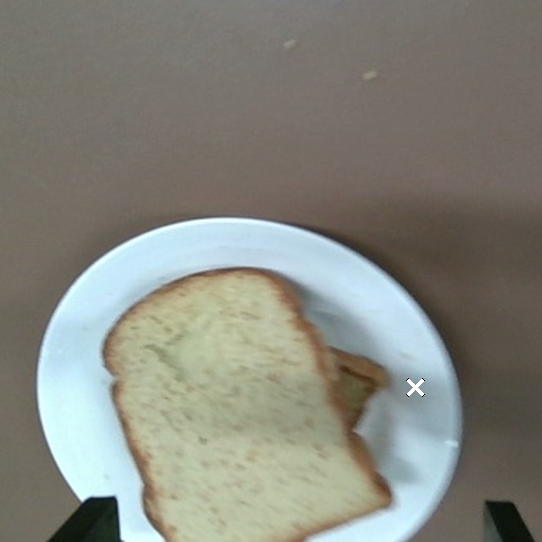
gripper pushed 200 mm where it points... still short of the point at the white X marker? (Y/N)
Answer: N
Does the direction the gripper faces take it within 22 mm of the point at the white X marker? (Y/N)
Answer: N
